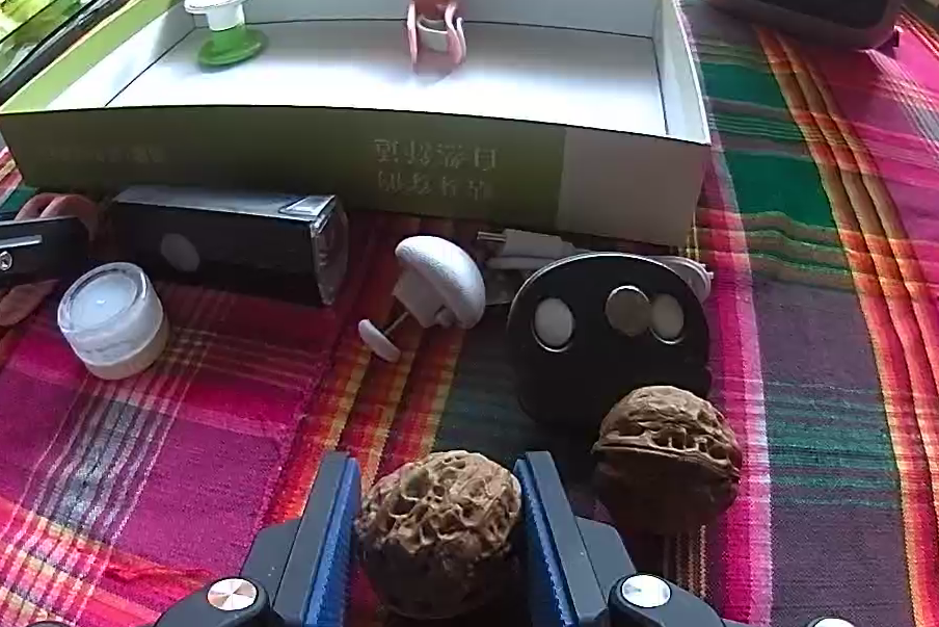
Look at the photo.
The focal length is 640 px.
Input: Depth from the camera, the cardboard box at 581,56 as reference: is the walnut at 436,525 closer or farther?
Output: Closer.
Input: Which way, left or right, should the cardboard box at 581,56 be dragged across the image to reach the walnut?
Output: Left.
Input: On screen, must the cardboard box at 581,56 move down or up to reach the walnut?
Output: Down.
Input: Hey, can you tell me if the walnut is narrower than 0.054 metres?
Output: Yes.
